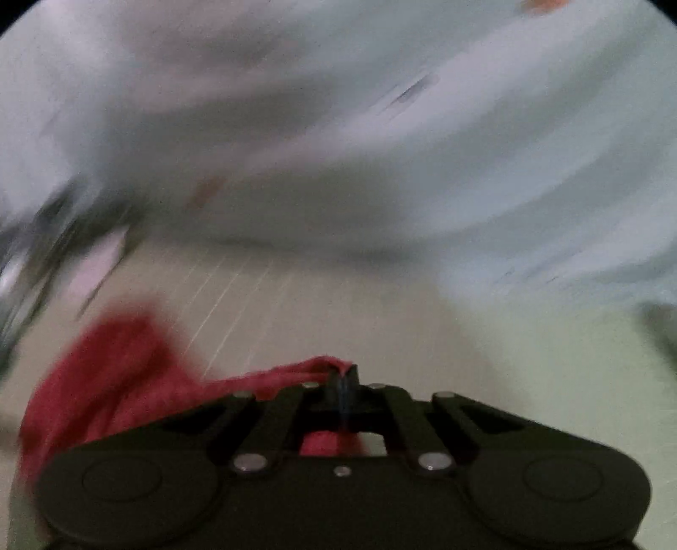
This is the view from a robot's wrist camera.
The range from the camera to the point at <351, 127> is 27.6 centimeters.
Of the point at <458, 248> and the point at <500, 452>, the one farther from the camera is the point at <458, 248>.
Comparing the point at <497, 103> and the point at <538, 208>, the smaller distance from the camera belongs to the point at <497, 103>.
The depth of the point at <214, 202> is 36.9 centimeters.
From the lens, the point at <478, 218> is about 31.6 centimeters away.
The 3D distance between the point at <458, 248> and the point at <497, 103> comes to 17.3 centimeters.
